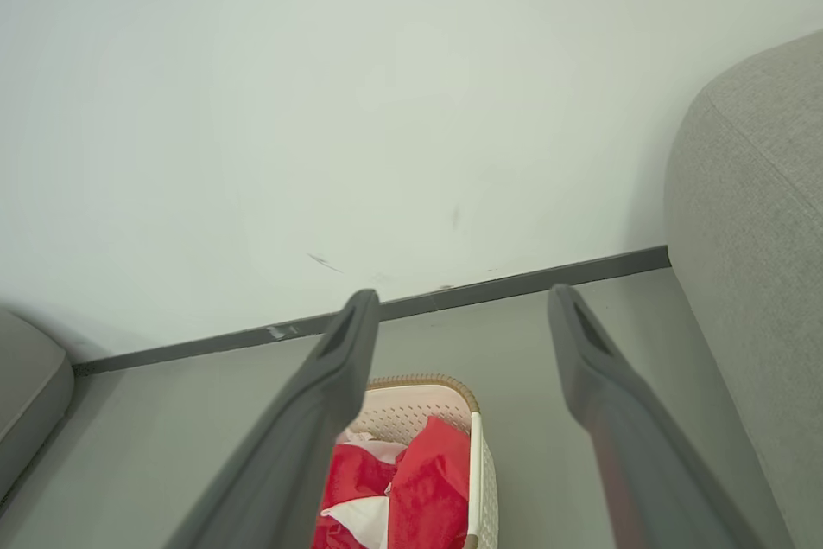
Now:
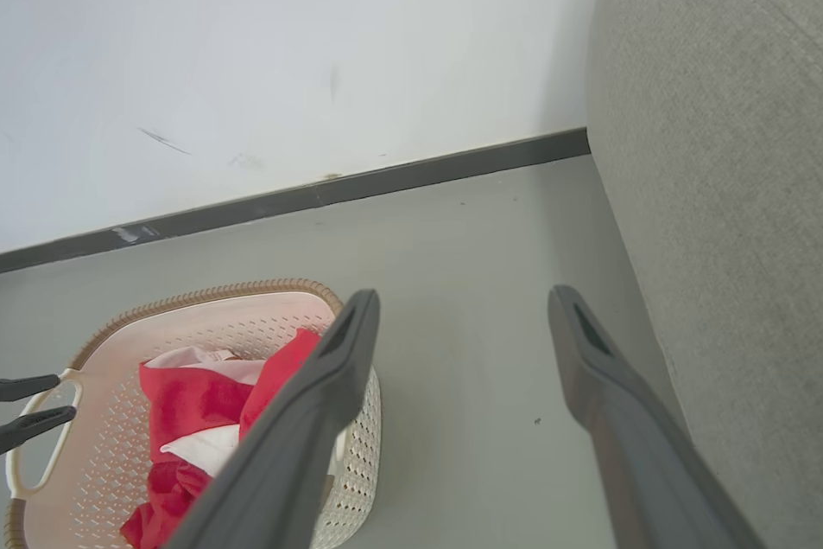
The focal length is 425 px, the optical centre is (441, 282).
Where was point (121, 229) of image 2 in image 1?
[273, 328]
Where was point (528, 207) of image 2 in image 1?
[618, 314]
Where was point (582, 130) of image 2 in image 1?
[663, 248]
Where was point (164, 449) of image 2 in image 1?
[324, 513]
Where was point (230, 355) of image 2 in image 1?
[371, 437]
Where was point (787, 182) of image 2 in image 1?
[819, 317]
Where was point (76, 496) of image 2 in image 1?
out of view
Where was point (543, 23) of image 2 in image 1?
[625, 172]
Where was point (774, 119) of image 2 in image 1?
[805, 273]
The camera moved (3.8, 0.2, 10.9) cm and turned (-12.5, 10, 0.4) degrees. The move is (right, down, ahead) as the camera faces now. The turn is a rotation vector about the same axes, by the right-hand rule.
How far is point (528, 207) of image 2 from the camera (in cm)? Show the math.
Match in image 1: (618, 314)
Lens distortion: small
With the camera's turn undone = (618, 314) rotated by (12.5, -10, -0.4) degrees = (537, 220)
Disparity in y = 220 − 207 = 13 px
Pixels from centre = 220 − 282 = -62 px
Depth = (focal length × move down − pixels from centre × move ahead) / disparity = (425 × 0.2 − (-62) × 10.9) / 13 = (85 − (-675.8)) / 13 = 760.8 / 13 = 58.5 cm
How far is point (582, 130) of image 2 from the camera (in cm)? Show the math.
Match in image 1: (663, 248)
Lens distortion: small
With the camera's turn undone = (663, 248) rotated by (12.5, -10, -0.4) degrees = (582, 156)
Disparity in y = 156 − 130 = 26 px
Pixels from centre = 156 − 282 = -126 px
Depth = (focal length × move down − pixels from centre × move ahead) / disparity = (425 × 0.2 − (-126) × 10.9) / 26 = (85 − (-1373.4)) / 26 = 1458.4 / 26 = 56.1 cm
